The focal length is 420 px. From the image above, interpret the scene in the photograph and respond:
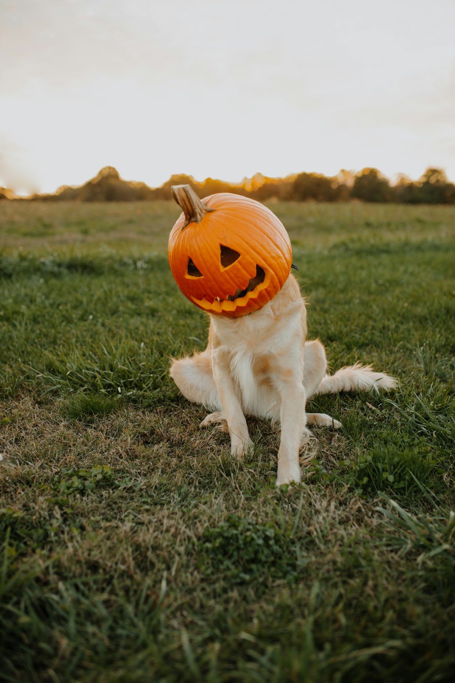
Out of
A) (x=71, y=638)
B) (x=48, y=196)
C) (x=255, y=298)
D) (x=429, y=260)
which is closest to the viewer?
(x=71, y=638)

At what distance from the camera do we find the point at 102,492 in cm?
204

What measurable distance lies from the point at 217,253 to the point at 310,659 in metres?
1.64

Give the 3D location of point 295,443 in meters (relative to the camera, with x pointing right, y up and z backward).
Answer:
(0.37, -0.55, -2.26)

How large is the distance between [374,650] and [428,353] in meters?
2.78

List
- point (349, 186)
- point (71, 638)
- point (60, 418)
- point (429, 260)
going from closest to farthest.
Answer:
point (71, 638) < point (60, 418) < point (429, 260) < point (349, 186)

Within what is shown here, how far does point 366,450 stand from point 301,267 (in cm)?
514

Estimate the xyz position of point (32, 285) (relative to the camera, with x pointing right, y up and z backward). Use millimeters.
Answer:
(-2613, 745, -5590)

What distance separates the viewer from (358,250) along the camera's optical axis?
867 cm

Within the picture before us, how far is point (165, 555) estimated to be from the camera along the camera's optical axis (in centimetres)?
167

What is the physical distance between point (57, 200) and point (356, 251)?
75.9ft

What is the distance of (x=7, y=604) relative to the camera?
4.57 feet

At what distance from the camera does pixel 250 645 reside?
1303 millimetres

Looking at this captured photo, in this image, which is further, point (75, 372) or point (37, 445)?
point (75, 372)

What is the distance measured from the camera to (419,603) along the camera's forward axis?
1.45 metres

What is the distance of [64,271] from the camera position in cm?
632

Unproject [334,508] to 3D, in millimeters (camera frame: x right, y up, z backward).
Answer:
(488, -765, -1913)

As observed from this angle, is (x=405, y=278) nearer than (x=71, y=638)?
No

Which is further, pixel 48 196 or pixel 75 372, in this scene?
pixel 48 196

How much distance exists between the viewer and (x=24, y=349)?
12.2 feet

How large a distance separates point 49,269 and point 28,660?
581 centimetres

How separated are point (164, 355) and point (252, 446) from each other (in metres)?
1.44

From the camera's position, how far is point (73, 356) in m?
3.37
